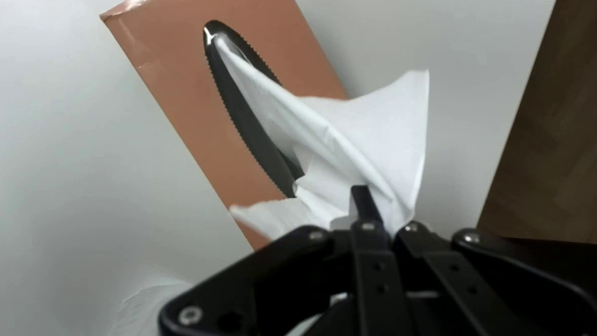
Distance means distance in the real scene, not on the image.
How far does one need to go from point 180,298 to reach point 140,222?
315 millimetres

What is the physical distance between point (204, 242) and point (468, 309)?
0.34 metres

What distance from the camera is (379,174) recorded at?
6.07 inches

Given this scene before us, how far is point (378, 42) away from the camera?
0.38m

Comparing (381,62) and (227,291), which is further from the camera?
(381,62)

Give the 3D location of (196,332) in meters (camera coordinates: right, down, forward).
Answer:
(-0.022, 0.036, 0.081)

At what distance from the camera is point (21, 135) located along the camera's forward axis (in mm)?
354

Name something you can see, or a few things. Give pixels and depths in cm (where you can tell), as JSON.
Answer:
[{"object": "brown floor", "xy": [570, 138], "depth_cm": 120.6}, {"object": "white tissue", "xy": [340, 143]}, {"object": "brownish-orange tissue box", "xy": [187, 87], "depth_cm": 24.4}]

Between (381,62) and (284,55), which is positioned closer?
(284,55)

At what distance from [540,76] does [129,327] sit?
1.30 meters

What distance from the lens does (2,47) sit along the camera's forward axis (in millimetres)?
344

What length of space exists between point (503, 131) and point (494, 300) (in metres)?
0.38

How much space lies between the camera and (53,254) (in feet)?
1.22

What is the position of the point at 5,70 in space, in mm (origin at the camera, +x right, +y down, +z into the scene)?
(-268, -90, 346)

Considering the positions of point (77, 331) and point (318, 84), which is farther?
point (77, 331)

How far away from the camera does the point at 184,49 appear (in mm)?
240

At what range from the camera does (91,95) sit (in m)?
0.36

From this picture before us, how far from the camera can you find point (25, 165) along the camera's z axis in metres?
0.36
